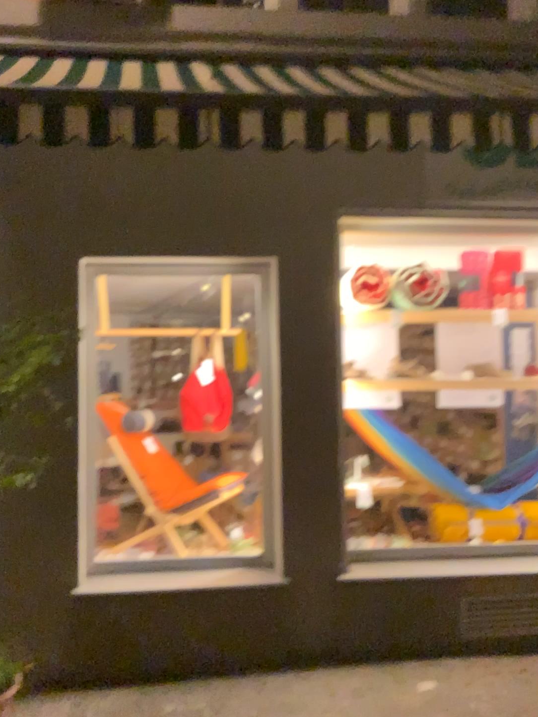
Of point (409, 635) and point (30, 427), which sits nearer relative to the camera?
point (30, 427)

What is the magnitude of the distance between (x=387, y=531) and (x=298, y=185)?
6.55ft

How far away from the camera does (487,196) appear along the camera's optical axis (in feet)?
15.3

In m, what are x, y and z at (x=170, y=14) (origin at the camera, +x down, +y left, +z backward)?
(-1.90, 0.54, -4.30)

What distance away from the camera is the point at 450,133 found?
3.23 m

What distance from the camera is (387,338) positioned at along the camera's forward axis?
4996 mm

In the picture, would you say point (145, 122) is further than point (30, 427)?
No

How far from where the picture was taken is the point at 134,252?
430 cm

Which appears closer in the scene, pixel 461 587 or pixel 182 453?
pixel 461 587

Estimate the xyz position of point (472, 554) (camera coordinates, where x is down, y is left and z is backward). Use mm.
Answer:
(1077, -1124, -4558)

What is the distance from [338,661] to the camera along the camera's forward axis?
14.5 feet

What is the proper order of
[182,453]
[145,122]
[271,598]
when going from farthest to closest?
[182,453]
[271,598]
[145,122]

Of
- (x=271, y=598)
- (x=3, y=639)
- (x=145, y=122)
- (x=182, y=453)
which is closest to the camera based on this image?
(x=145, y=122)

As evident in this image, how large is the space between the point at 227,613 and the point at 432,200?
256 cm

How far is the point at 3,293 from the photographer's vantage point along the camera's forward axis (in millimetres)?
4178

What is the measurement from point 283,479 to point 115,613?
45.3 inches

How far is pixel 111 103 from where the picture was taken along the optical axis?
3045 mm

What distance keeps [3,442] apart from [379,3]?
3294 millimetres

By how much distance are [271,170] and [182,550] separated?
2.21 metres

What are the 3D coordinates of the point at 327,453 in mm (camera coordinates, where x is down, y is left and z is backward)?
(525, -324, -4510)

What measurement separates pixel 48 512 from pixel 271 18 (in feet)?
9.73

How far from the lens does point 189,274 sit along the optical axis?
4.38 m

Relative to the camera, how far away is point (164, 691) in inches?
158
